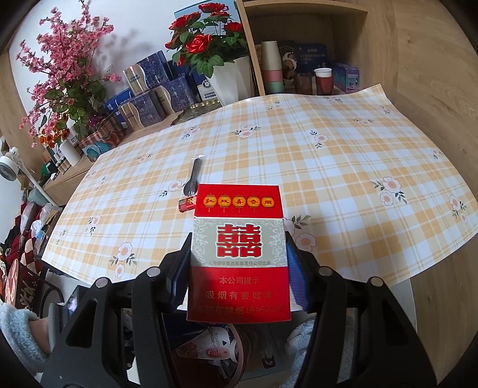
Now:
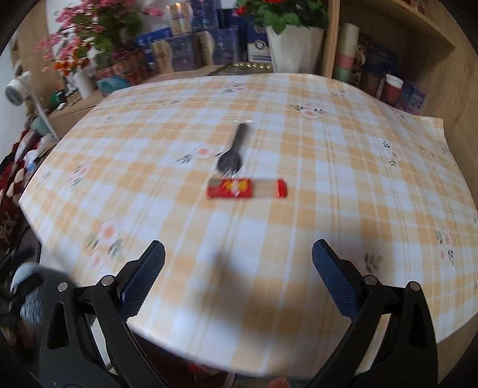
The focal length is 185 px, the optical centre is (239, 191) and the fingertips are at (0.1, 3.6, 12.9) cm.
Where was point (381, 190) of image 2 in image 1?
[306, 169]
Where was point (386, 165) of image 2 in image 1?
[312, 149]
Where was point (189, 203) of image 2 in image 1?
[171, 218]
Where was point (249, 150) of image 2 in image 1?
[203, 176]
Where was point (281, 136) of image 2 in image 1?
[224, 159]
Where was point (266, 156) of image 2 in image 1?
[214, 176]
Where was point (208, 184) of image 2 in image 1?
[178, 204]
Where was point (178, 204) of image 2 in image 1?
[164, 221]
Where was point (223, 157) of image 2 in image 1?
[186, 186]
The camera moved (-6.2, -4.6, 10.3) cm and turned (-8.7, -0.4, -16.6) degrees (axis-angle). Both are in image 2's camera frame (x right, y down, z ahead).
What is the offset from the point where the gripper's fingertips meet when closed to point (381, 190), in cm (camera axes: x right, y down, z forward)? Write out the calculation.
Same point in image 1: (306, 169)
Lens distortion: too large to triangulate
Depth by eye: about 19.5 cm
Right of the camera: about 19.3 cm
Down from the camera: about -0.1 cm
Offset = (right, down, depth) - fingertips = (19.3, -0.1, 19.5) - (0.1, 3.6, 12.9) = (19.2, -3.7, 6.6) cm
Between the fingers? no
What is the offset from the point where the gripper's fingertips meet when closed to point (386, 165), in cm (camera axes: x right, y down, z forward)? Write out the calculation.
Same point in image 1: (312, 149)
Lens distortion: too large to triangulate
Depth by eye: about 22.2 cm
Right of the camera: about 23.4 cm
Down from the camera: about -4.2 cm
Offset = (right, down, depth) - fingertips = (23.4, -4.2, 22.2) - (0.1, 3.6, 12.9) = (23.3, -7.8, 9.3) cm
Between the fingers? no
